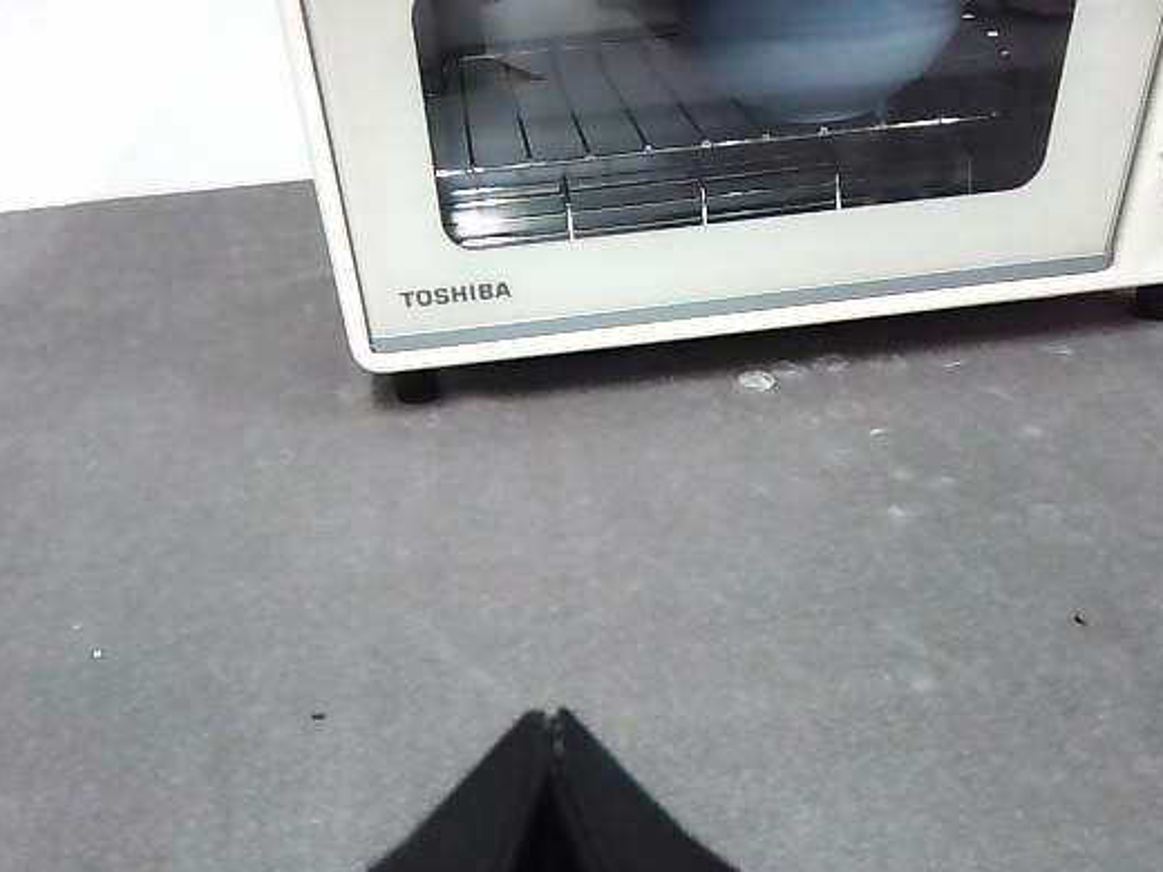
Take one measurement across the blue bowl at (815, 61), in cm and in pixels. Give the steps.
Physical span ≈ 8.3 cm
Opposite edges: (701, 61), (933, 61)
Apparent span = 933 − 701 = 232 px
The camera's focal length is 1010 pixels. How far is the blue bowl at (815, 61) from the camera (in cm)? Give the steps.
Distance from the camera = focal length × physical span / apparent span = 1010 × 8.3 / 232 = 36.1 cm
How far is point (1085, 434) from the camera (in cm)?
36.9
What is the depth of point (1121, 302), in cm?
44.8
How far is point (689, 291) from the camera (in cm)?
39.5
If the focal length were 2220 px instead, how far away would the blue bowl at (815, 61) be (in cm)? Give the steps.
Distance from the camera = focal length × physical span / apparent span = 2220 × 8.3 / 232 = 79.4 cm
